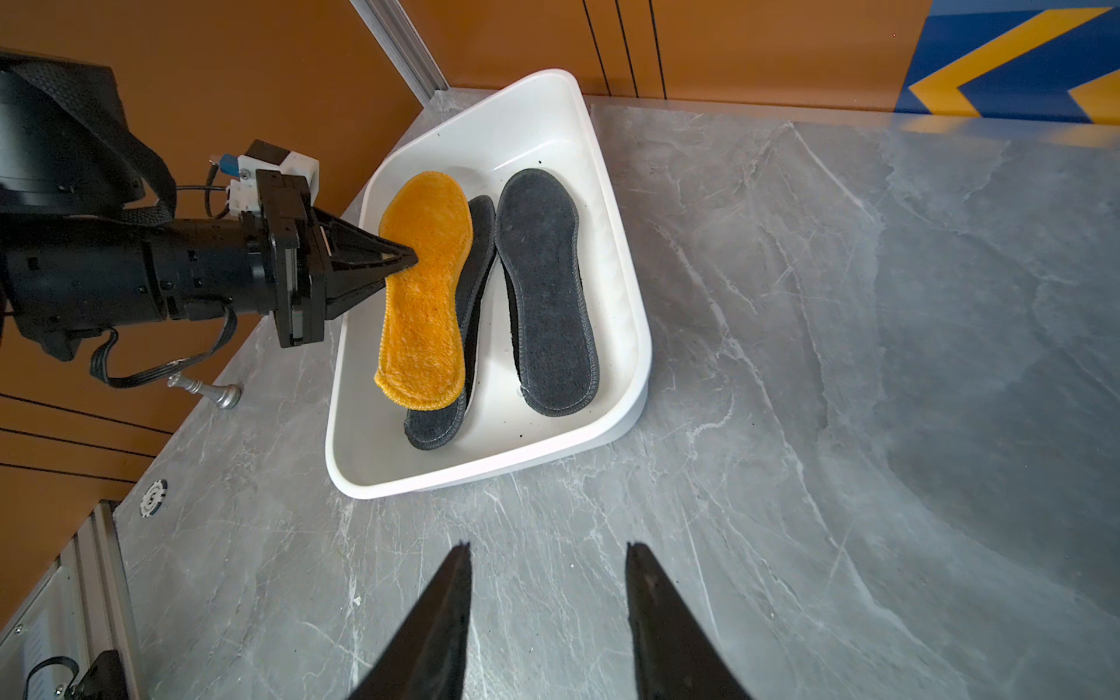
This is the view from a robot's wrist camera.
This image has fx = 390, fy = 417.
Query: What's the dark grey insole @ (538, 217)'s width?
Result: About 6.4 cm
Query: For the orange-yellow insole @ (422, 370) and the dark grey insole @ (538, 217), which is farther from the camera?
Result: The dark grey insole
